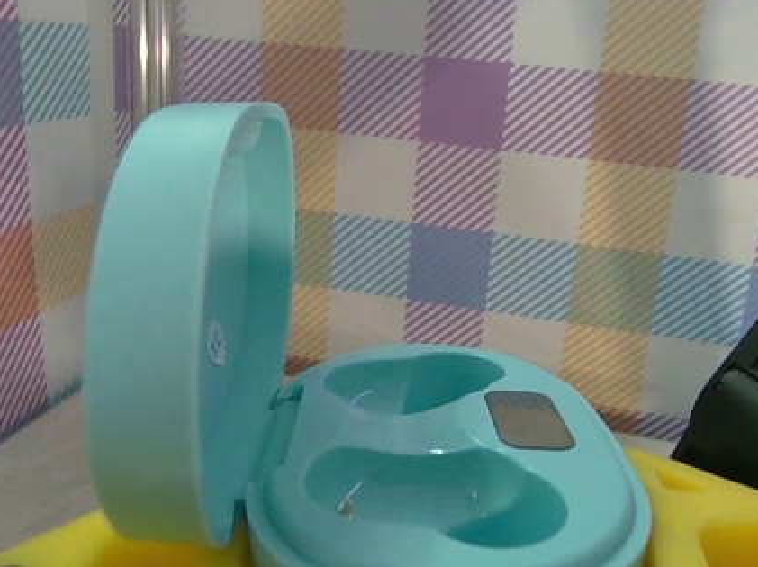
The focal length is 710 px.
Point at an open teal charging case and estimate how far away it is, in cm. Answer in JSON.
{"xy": [436, 510], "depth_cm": 6.7}
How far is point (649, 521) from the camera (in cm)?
6.4
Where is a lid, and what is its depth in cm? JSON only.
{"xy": [184, 314], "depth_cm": 4.9}
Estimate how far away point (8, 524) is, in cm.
49.3
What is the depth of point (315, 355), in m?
0.824
